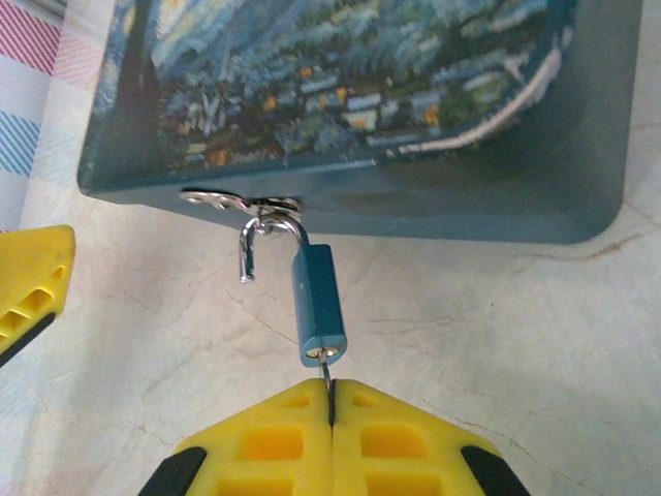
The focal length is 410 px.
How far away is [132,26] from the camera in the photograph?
140mm

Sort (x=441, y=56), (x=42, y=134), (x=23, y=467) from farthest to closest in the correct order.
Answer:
1. (x=42, y=134)
2. (x=23, y=467)
3. (x=441, y=56)

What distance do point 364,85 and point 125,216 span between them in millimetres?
292

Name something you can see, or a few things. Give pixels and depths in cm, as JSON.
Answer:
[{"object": "dark-blue painted tin", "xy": [351, 93], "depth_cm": 6.8}, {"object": "tiny blue padlock", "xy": [318, 302], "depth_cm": 9.4}, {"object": "thin key", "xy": [327, 374], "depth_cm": 9.5}]

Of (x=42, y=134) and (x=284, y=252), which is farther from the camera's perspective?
(x=42, y=134)

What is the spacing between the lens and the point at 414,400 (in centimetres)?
12.9

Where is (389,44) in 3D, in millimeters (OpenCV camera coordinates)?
(10, -33, 64)

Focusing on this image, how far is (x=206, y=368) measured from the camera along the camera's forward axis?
205 millimetres

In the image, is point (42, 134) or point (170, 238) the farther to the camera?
point (42, 134)

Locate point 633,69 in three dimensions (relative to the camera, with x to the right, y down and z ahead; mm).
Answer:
(78, -45, 101)

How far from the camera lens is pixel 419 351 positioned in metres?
0.131

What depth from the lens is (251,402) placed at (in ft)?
0.585

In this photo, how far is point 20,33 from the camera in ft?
2.056

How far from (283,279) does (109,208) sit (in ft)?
0.753

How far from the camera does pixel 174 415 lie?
0.216m

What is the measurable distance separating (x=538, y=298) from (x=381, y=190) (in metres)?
0.063

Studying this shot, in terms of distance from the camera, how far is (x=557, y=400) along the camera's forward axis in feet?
0.339

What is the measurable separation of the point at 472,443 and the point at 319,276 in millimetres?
49
